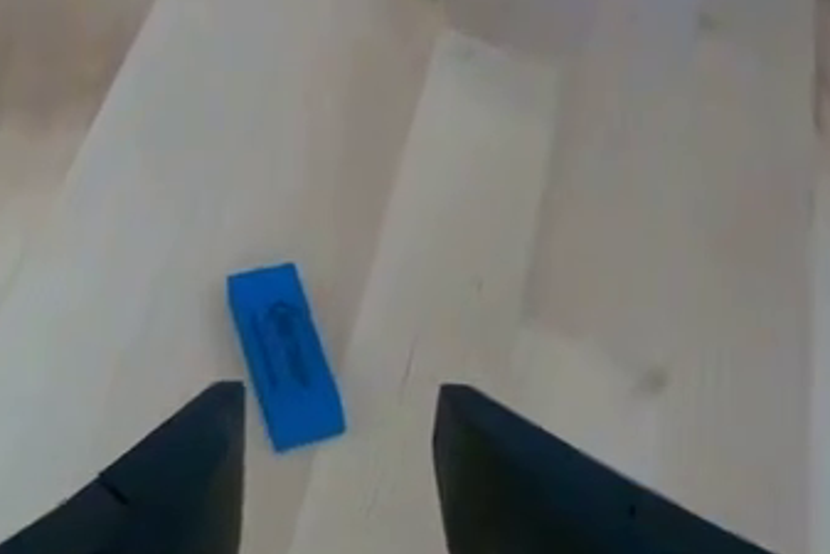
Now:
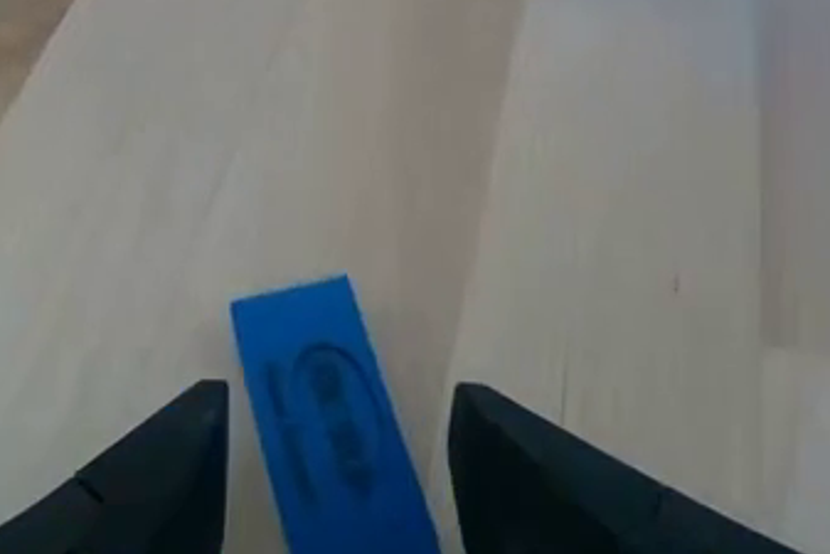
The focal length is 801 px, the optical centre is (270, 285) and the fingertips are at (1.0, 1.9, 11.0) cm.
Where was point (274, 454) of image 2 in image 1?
[255, 360]
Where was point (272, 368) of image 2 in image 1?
[253, 314]
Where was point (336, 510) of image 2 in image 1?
[288, 392]
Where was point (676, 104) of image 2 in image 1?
[503, 169]
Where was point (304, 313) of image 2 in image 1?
[270, 285]
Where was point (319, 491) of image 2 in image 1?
[279, 382]
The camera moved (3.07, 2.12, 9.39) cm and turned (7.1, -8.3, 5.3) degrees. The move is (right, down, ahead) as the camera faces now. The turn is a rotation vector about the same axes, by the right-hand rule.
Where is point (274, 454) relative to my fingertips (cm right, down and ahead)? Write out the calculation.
Match in image 1: (255, 360)
Lens distortion: small
Corrected for the turn = (255, 360) rotated by (-7.1, 8.3, -5.3) degrees = (384, 459)
Shift in x = 384 − 274 = 110 px
Pixels from centre = 384 − 270 = 114 px
Depth = (focal length × move right − pixels from centre × move ahead) / shift = (801 × 3.07 − 114 × 9.39) / 110 = (2459.07 − 1070.46) / 110 = 1388.61 / 110 = 12.6 cm
Right of the camera = (x − centre x) × depth / focal length = (274 − 270) × 12.6 / 801 = 0.1 cm
Down from the camera = (y − centre y) × depth / focal length = (454 − 285) × 12.6 / 801 = 2.7 cm
Offset = (right, down, depth) − fingertips = (0.1, 2.7, 12.6) − (1.0, 1.9, 11.0) = (-0.9, 0.8, 1.6) cm
Would closing now pinch that exact spot? maybe
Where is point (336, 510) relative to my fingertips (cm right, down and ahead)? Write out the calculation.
Match in image 1: (288, 392)
Lens distortion: small
Corrected for the turn = (288, 392) rotated by (-7.1, 8.3, -5.3) degrees = (422, 490)
Shift in x = 422 − 336 = 86 px
Pixels from centre = 422 − 270 = 152 px
Depth = (focal length × move right − pixels from centre × move ahead) / shift = (801 × 3.07 − 152 × 9.39) / 86 = (2459.07 − 1427.28) / 86 = 1031.79 / 86 = 12.0 cm
Right of the camera = (x − centre x) × depth / focal length = (336 − 270) × 12.0 / 801 = 1.0 cm
Down from the camera = (y − centre y) × depth / focal length = (510 − 285) × 12.0 / 801 = 3.4 cm
Offset = (right, down, depth) − fingertips = (1.0, 3.4, 12.0) − (1.0, 1.9, 11.0) = (0.0, 1.5, 1.0) cm
Would closing now pinch that exact spot? maybe
